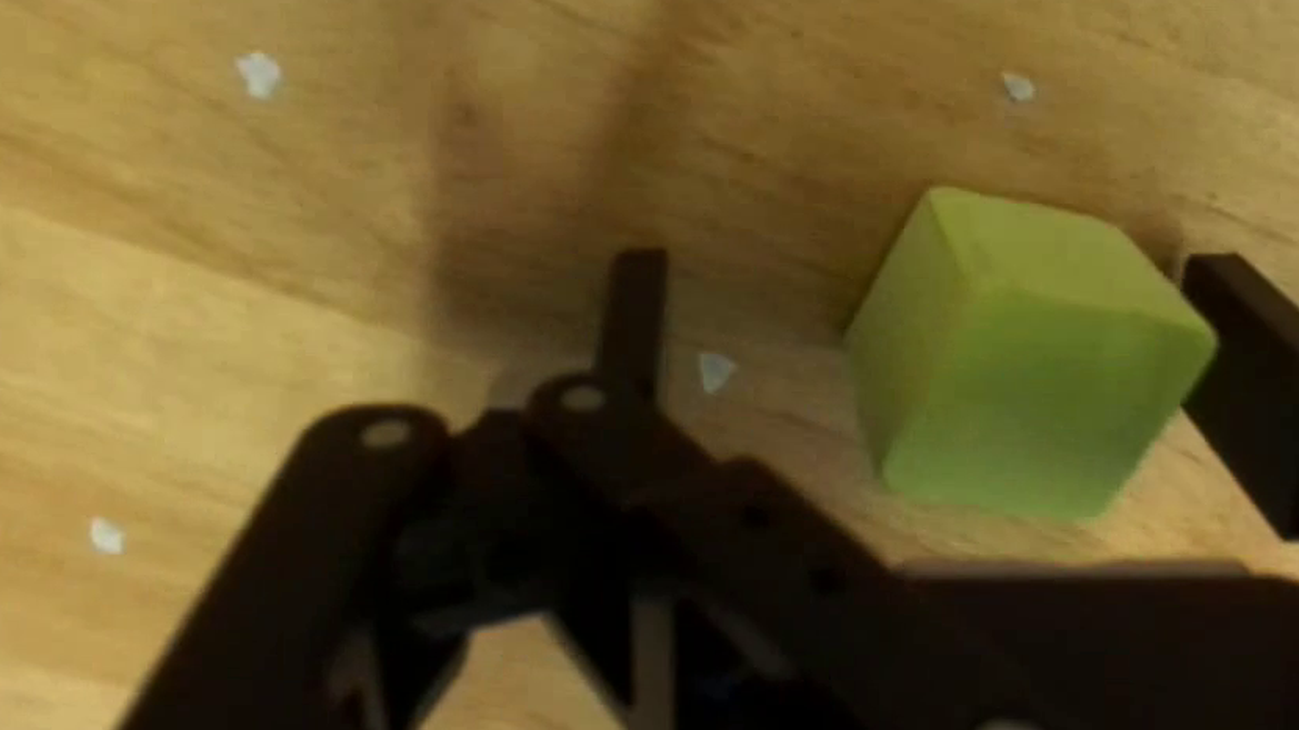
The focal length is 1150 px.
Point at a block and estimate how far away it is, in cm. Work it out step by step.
Pixel: (1034, 359)
Edge pixels: (870, 288), (1153, 440)
Size in the image = √((1153 − 870)² + (440 − 288)²) = 321 px
Real size ≈ 4.0 cm
Depth = focal length × real size ÷ size in the image = 1150 × 4.0 ÷ 321 = 14.3 cm
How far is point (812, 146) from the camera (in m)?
0.153
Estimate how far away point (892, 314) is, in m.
0.151
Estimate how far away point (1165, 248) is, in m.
0.163
